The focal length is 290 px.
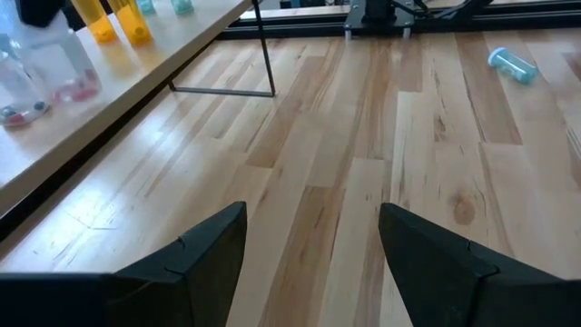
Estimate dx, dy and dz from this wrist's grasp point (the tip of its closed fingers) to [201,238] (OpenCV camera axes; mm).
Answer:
(-33, -1, -36)

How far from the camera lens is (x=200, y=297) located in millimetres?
62

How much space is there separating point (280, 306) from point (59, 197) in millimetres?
322

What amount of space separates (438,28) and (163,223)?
558 mm

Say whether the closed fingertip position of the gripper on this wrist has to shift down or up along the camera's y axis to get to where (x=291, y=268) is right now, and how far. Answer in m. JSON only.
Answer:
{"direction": "down", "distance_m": 0.070}

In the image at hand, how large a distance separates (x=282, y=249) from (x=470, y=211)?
0.176 meters

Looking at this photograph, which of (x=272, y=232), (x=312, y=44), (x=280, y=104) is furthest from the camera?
(x=312, y=44)

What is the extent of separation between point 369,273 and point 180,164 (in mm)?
265

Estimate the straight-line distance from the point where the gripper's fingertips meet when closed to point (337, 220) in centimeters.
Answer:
18.0

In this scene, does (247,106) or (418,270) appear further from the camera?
(247,106)

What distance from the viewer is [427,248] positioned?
0.254ft

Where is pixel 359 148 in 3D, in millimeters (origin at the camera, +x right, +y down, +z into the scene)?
(80, -21, 350)

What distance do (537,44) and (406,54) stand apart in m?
0.197

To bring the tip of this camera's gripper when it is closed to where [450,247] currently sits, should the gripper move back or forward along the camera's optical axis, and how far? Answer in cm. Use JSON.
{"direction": "back", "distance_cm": 3.8}

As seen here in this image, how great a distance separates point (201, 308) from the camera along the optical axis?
0.208 ft

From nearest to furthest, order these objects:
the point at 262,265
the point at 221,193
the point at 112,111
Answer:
the point at 112,111 → the point at 262,265 → the point at 221,193

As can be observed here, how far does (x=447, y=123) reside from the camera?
35.8 cm

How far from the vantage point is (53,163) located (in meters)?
0.181

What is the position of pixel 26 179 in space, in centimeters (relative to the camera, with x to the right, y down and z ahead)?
(-15.3, 0.8, 16.8)

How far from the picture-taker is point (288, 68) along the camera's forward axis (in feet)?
1.727

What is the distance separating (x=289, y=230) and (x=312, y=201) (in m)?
0.041

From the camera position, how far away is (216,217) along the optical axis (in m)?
0.089

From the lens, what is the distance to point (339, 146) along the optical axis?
1.175ft

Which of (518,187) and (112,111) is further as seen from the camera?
(518,187)

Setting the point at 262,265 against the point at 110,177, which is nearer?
the point at 262,265

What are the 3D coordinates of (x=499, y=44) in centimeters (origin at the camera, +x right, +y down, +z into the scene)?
(34.0, -20.0, 47.7)

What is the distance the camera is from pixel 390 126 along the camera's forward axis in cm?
37.0
